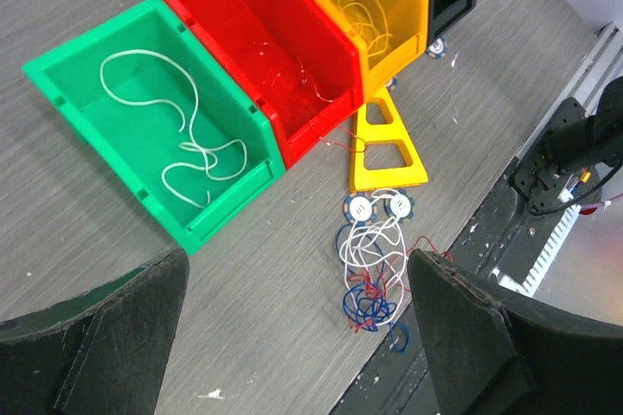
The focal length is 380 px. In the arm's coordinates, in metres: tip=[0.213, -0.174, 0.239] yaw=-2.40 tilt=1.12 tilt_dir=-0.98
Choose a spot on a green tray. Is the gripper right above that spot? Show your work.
Green tray: at (133, 136)
Going straight down, the gripper lands at: (234, 277)
Gap right in the image ≈ -0.103 m
Gap up in the image ≈ 0.129 m
Image right, in the arm's axes = (cos(yaw), sin(yaw)) = (cos(-2.40), sin(-2.40)) = (-0.737, -0.675)
Image up, in the arm's axes = (-sin(yaw), cos(yaw)) = (0.675, -0.737)
Move = gap right · image right + gap up · image up = -0.103 · (-0.737, -0.675) + 0.129 · (0.675, -0.737) = (0.163, -0.026) m
Goal = tip + move = (0.213, -0.174) + (0.163, -0.026) = (0.376, -0.200) m
Length of the move = √(0.163² + (-0.026)²) = 0.165 m
Lined up (within 0.02 m)? 0.165 ≥ 0.02, so no
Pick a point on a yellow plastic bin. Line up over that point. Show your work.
Yellow plastic bin: at (382, 25)
Going straight down, the gripper lands at: (234, 277)
Gap right in the image ≈ 0.161 m
Gap up in the image ≈ 0.306 m
Image right, in the arm's axes = (cos(yaw), sin(yaw)) = (cos(-2.40), sin(-2.40)) = (-0.737, -0.675)
Image up, in the arm's axes = (-sin(yaw), cos(yaw)) = (0.675, -0.737)
Move = gap right · image right + gap up · image up = 0.161 · (-0.737, -0.675) + 0.306 · (0.675, -0.737) = (0.088, -0.334) m
Goal = tip + move = (0.213, -0.174) + (0.088, -0.334) = (0.301, -0.508) m
Length of the move = √(0.088² + (-0.334)²) = 0.345 m
Lined up to begin with (within 0.02 m)? 0.345 ≥ 0.02, so no
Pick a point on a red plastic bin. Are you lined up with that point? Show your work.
Red plastic bin: at (276, 42)
Going straight down, the gripper lands at: (234, 277)
Gap right in the image ≈ 0.032 m
Gap up in the image ≈ 0.260 m
Image right, in the arm's axes = (cos(yaw), sin(yaw)) = (cos(-2.40), sin(-2.40)) = (-0.737, -0.675)
Image up, in the arm's axes = (-sin(yaw), cos(yaw)) = (0.675, -0.737)
Move = gap right · image right + gap up · image up = 0.032 · (-0.737, -0.675) + 0.260 · (0.675, -0.737) = (0.152, -0.213) m
Goal = tip + move = (0.213, -0.174) + (0.152, -0.213) = (0.365, -0.387) m
Length of the move = √(0.152² + (-0.213)²) = 0.262 m
Lined up (within 0.02 m)? 0.262 ≥ 0.02, so no
